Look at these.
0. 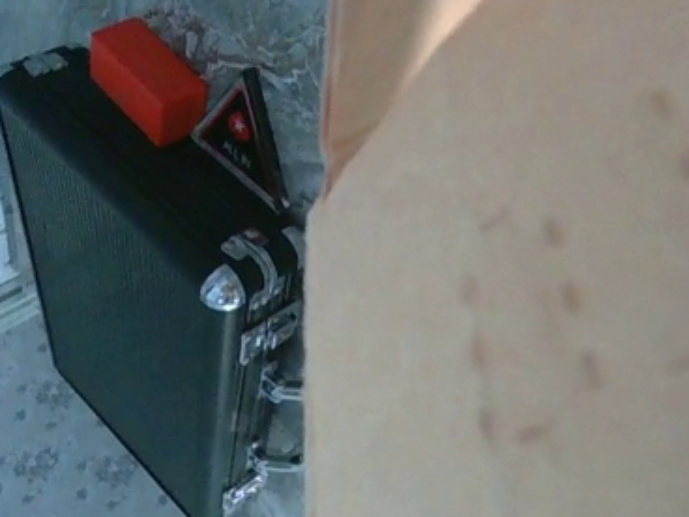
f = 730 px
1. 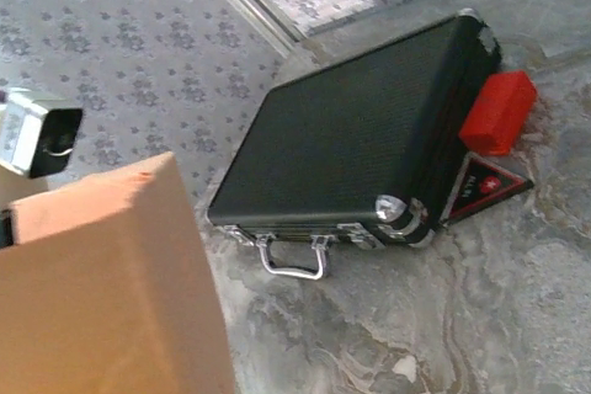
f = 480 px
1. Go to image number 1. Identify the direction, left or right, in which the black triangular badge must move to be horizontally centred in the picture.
Left.
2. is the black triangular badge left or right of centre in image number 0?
Left.
